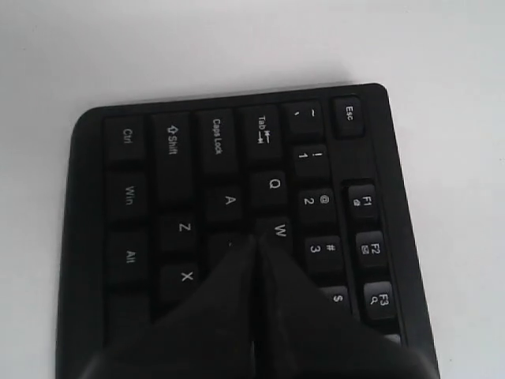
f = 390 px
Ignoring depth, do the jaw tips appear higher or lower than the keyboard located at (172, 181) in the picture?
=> lower
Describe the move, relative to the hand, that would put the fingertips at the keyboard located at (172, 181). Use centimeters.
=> left by 3.4, up by 1.5 and forward by 4.7
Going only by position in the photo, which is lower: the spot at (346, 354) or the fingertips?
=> the spot at (346, 354)
